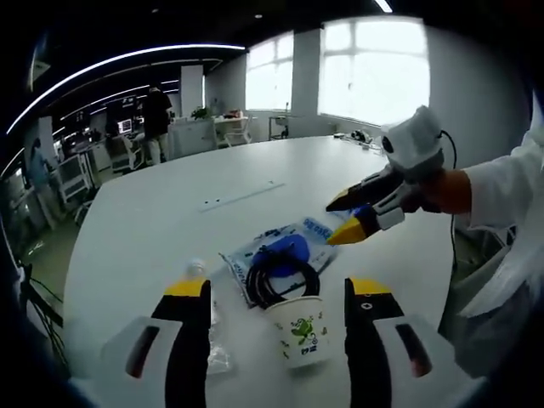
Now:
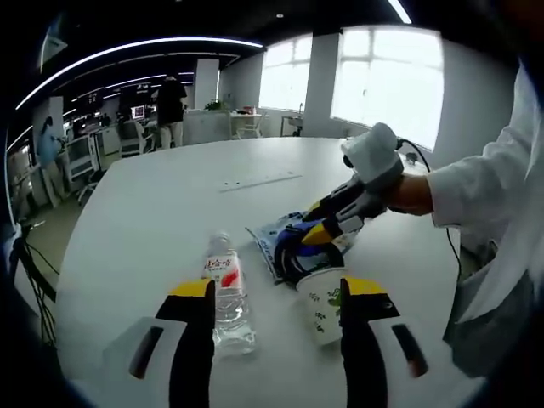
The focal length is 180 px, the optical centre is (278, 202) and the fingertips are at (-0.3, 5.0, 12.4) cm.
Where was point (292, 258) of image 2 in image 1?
[265, 281]
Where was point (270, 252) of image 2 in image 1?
[244, 275]
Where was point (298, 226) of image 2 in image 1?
[272, 247]
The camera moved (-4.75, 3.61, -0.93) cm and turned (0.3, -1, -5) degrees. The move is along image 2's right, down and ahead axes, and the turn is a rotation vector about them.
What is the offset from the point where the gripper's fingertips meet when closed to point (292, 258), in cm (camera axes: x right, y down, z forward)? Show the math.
In image 1: (265, 281)
Lens distortion: too large to triangulate
Depth ≈ 25.9 cm
Right of the camera ≈ 2.2 cm
Down from the camera ≈ 8.3 cm
Offset = (right, down, depth) − fingertips = (2.2, 8.3, 25.9) − (-0.3, 5.0, 12.4) = (2.5, 3.3, 13.5) cm
Between the fingers? no
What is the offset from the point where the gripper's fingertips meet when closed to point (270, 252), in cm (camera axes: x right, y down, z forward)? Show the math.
In image 1: (244, 275)
Lens distortion: too large to triangulate
Depth ≈ 27.6 cm
Right of the camera = (x − centre x) × depth ÷ focal length = (270 − 278) × 27.6 ÷ 180 = -1.2 cm
Down from the camera = (y − centre y) × depth ÷ focal length = (252 − 202) × 27.6 ÷ 180 = 7.7 cm
Offset = (right, down, depth) − fingertips = (-1.2, 7.7, 27.6) − (-0.3, 5.0, 12.4) = (-0.9, 2.7, 15.2) cm
Between the fingers? no
